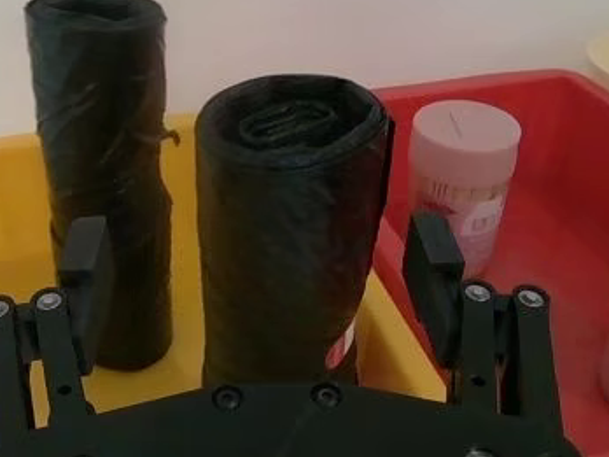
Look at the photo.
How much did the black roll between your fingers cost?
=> I can't tell its price from the photo.
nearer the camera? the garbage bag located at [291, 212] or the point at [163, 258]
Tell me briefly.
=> the garbage bag located at [291, 212]
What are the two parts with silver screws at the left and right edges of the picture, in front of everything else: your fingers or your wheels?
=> Fingers
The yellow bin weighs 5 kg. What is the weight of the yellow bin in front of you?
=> 5 kg
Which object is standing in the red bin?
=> A pink-lidded container
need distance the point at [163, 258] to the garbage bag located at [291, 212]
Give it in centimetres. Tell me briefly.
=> Around 15.5cm.
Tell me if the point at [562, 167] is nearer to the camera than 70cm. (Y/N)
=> Y
